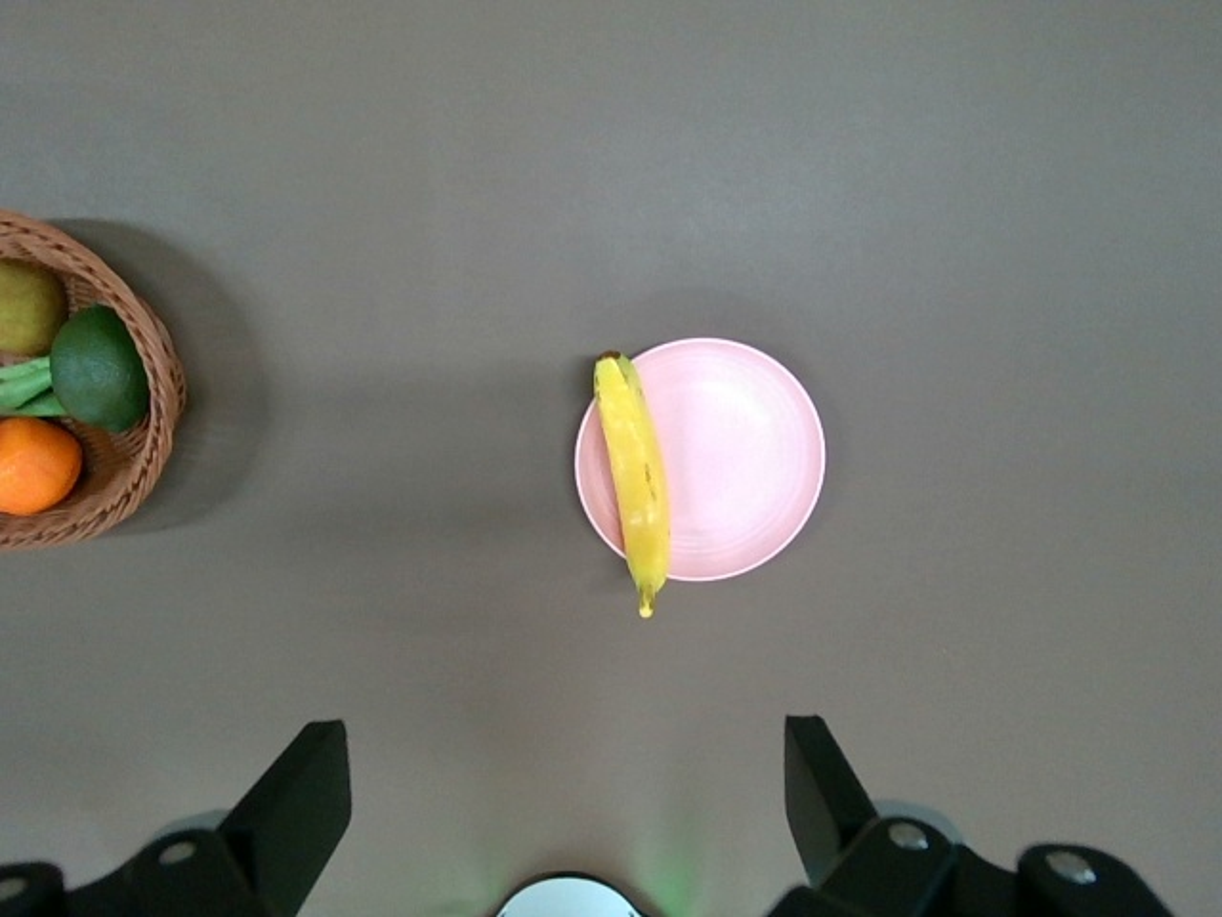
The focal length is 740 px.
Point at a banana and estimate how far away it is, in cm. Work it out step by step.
Pixel: (634, 480)
Edge pixels: (615, 354), (659, 591)
Size in the image = √((659 - 615)² + (591 - 354)²) = 241 px
Actual size ≈ 18.3 cm
Distance from the camera = focal length × actual size / size in the image = 740 × 18.3 / 241 = 56.2 cm
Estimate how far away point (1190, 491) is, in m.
0.608
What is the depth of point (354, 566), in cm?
62.6
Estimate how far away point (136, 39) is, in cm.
53.0
